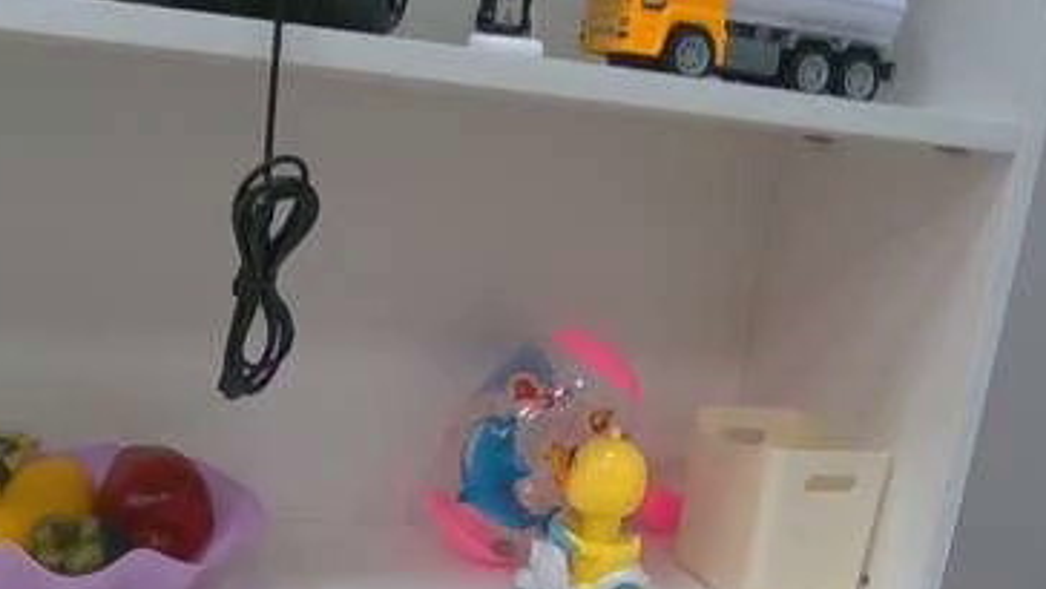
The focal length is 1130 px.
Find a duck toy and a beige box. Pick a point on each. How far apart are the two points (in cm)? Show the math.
Duck toy: at (584, 518), depth ≈ 73.5 cm
Beige box: at (780, 512), depth ≈ 74.4 cm
Gap in the image plane ≈ 13.1 cm
Depth gap = 74.4 - 73.5 = 0.9 cm
Distance = √(gap in the image plane² + depth gap²) = √(13.1² + 0.9²) = 13.1 cm
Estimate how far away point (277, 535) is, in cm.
82.6
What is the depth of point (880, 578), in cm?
77.0
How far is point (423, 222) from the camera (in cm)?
82.7
